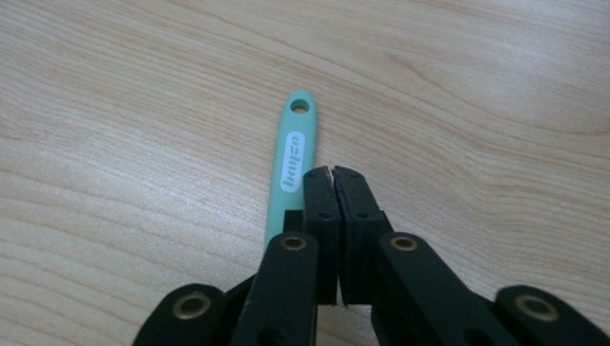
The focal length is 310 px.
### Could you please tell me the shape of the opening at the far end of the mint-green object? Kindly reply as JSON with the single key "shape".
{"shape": "round"}

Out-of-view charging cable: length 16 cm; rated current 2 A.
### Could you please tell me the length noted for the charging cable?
16 cm

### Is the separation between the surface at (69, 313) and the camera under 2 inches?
no

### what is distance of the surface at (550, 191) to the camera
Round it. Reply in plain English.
Looks like 5 inches.

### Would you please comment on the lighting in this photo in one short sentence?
The lighting is rather dim, with a soft sheen on the surface.

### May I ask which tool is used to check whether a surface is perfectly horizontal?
A spirit level

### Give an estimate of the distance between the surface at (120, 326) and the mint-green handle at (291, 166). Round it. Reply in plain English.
Looks like 3 inches.

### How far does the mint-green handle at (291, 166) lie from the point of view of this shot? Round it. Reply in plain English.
It's 4 inches away.

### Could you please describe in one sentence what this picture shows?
A black two-fingered gripper is positioned over a mint-green handle-like object with a white label, lying on a light wood-grain surface.

